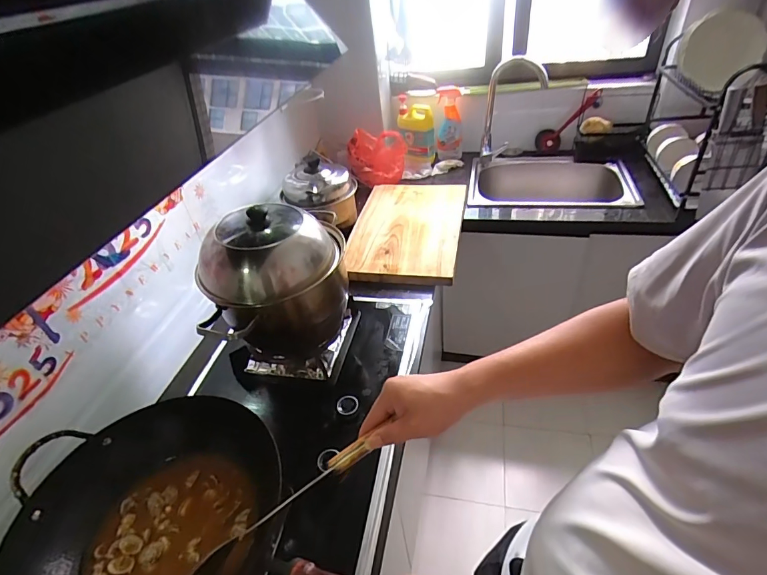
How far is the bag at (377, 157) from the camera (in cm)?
151.7
